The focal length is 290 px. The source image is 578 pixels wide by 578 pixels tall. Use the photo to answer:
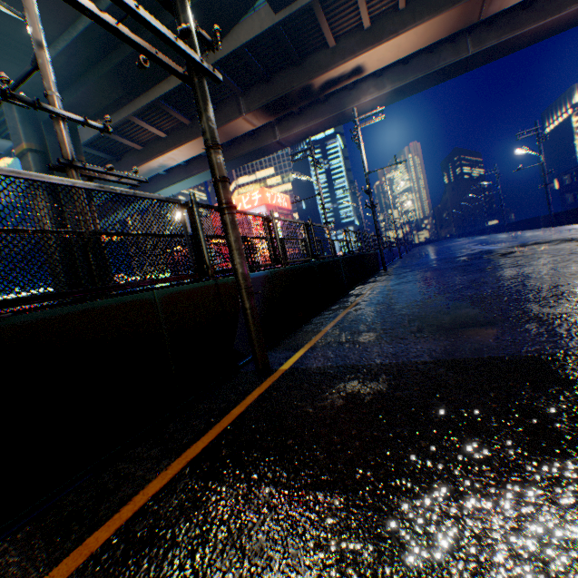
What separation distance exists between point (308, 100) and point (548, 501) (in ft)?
77.2

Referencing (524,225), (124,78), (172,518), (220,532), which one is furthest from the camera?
(524,225)

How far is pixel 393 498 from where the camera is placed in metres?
1.49

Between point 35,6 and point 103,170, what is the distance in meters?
2.92

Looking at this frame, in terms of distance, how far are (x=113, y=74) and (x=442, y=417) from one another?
1968 cm

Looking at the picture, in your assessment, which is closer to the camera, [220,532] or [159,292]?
[220,532]

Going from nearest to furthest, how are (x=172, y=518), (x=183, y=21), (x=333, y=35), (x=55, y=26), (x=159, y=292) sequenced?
1. (x=172, y=518)
2. (x=159, y=292)
3. (x=183, y=21)
4. (x=55, y=26)
5. (x=333, y=35)

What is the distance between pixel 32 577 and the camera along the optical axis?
149 cm

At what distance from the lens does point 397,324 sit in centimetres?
485

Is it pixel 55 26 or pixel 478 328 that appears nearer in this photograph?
pixel 478 328

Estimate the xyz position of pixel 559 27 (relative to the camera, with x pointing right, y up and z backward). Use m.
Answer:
(16.94, 16.36, -18.14)

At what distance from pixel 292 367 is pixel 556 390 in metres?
2.58

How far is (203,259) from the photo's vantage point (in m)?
4.46

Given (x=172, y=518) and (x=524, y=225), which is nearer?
(x=172, y=518)

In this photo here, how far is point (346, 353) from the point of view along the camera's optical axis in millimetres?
3939

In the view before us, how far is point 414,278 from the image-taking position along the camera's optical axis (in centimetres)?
1094

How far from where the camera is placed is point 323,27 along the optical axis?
16.0m

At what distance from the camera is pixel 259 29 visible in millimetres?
15624

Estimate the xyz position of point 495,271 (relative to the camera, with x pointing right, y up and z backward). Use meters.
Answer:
(5.85, 0.48, -8.19)

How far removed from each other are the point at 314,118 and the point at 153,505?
88.4 ft

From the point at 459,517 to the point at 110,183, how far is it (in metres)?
32.4

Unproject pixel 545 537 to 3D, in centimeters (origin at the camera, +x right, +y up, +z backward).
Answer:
(102, -99, -116)

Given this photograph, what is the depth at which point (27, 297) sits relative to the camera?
7.99 feet
